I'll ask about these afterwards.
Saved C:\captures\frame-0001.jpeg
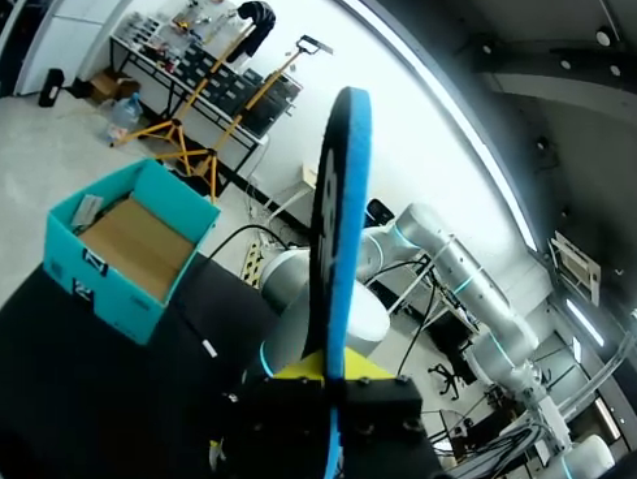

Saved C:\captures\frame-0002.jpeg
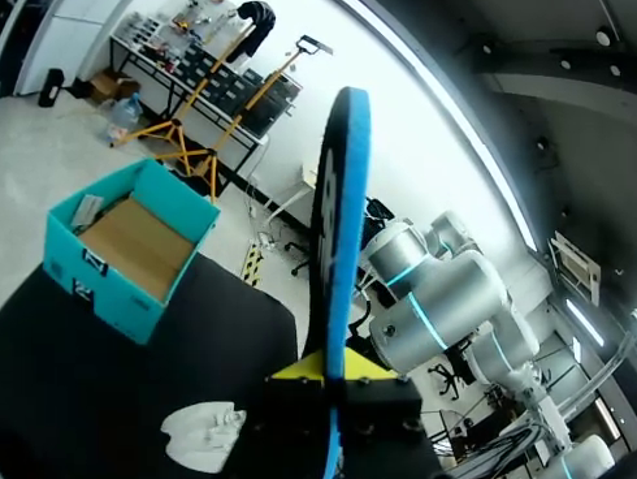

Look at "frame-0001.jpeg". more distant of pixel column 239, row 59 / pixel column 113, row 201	Pixel column 239, row 59.
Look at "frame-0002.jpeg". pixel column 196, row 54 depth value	7.3 ft.
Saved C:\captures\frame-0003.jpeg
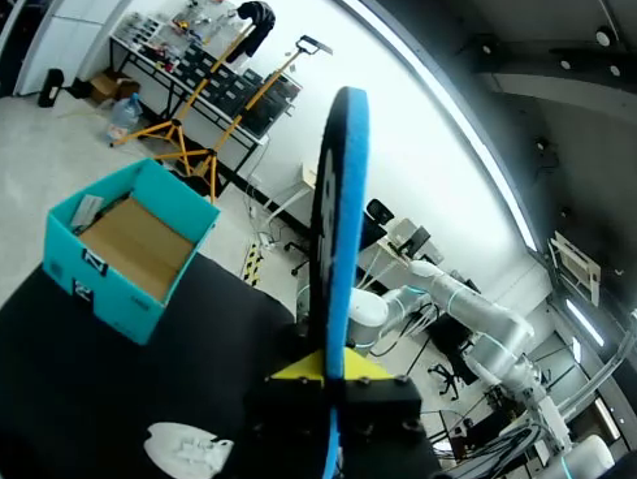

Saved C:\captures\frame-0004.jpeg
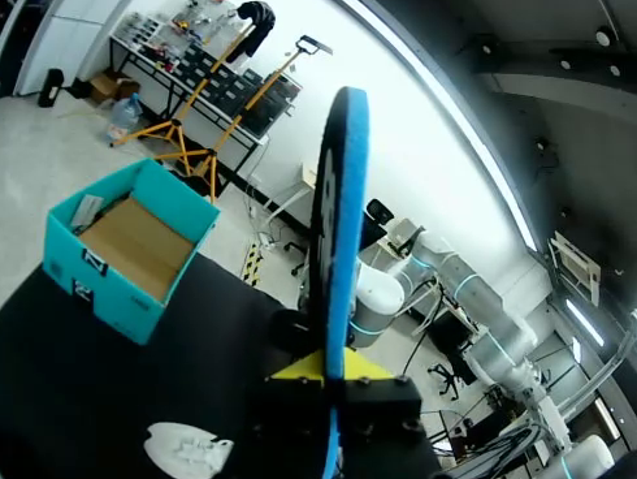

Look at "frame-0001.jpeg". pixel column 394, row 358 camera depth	10.0 ft.
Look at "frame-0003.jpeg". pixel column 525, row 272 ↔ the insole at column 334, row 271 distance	20.2 ft.
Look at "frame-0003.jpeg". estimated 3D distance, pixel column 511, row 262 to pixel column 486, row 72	12.1 ft.
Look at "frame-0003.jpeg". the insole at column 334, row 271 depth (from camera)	0.3 ft.
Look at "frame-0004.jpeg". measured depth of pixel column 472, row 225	13.0 ft.
